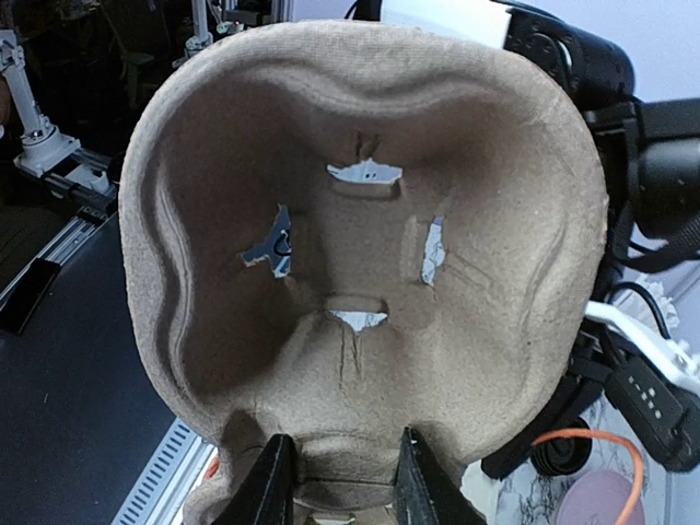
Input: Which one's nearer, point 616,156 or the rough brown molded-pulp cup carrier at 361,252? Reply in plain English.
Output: Of point 616,156 and the rough brown molded-pulp cup carrier at 361,252, nearest the camera position is the rough brown molded-pulp cup carrier at 361,252.
